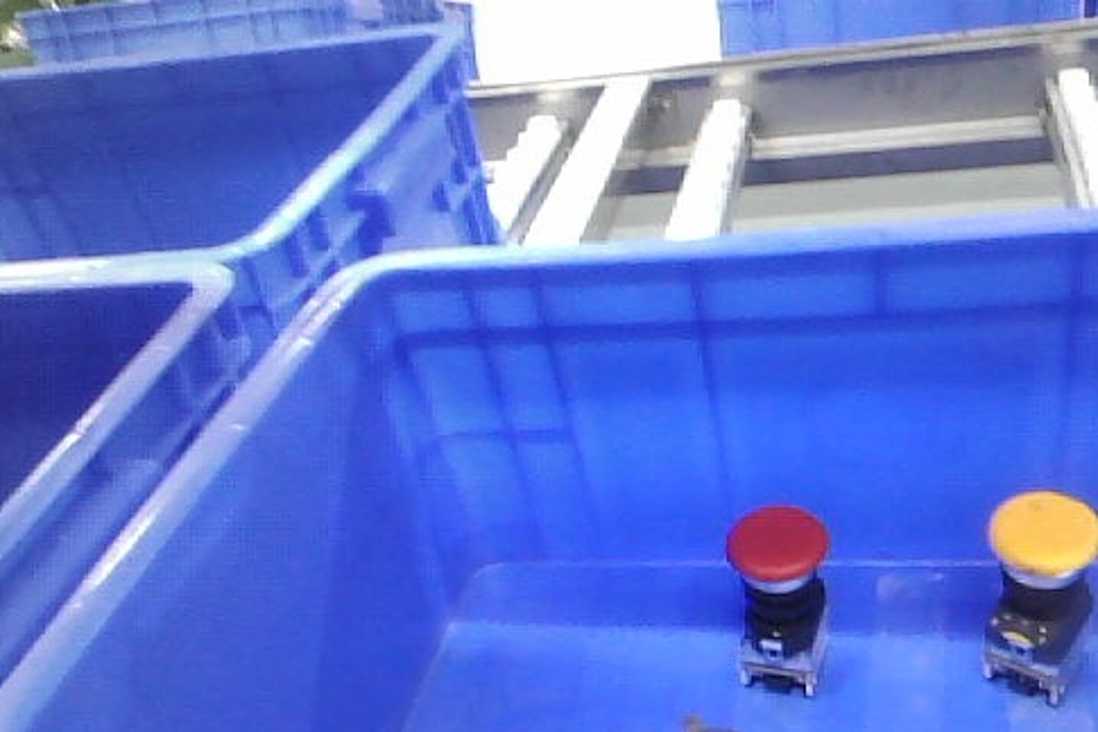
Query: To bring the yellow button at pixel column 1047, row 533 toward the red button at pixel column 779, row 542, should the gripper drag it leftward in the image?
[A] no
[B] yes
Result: B
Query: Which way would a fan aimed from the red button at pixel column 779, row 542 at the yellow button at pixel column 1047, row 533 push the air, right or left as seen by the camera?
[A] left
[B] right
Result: B
